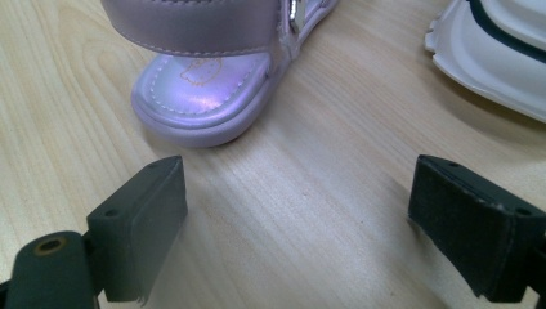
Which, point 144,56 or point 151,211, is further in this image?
point 144,56

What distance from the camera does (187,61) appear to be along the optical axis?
0.378 ft

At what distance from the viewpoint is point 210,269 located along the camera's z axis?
9.0cm

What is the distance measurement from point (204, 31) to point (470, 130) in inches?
4.42

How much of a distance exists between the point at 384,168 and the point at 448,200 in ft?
0.124

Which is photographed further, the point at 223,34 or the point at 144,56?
the point at 144,56

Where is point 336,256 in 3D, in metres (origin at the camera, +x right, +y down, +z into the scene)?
(0.021, 0.034, 0.092)

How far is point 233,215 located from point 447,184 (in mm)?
66

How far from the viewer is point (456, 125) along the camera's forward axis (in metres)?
0.118

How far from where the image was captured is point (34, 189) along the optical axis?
105 mm

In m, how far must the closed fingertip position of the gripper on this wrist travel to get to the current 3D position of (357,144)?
0.028

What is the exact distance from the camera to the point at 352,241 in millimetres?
94

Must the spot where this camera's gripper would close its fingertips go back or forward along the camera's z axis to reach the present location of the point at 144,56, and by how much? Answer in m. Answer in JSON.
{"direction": "forward", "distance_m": 0.029}

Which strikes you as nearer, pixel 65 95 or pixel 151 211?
pixel 151 211

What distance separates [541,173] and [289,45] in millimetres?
109

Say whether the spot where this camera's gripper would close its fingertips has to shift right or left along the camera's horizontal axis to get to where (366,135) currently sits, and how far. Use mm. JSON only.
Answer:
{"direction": "right", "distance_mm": 30}

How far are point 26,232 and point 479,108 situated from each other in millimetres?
185

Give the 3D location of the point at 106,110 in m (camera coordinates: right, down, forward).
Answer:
(-0.074, -0.020, 0.124)

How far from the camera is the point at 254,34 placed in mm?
78

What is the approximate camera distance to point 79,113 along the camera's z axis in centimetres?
12.3

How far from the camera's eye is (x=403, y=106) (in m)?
0.123

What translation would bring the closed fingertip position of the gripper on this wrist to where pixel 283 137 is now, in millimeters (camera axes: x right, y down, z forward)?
(-4, -14, 3)

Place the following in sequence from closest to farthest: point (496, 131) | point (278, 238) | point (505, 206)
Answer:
point (505, 206) < point (278, 238) < point (496, 131)

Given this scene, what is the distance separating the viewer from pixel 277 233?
96 mm

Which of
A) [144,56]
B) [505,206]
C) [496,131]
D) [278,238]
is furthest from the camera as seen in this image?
[144,56]

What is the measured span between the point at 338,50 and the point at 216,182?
90 mm

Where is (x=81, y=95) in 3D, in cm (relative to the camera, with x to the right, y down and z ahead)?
(-8.8, -2.7, 12.8)
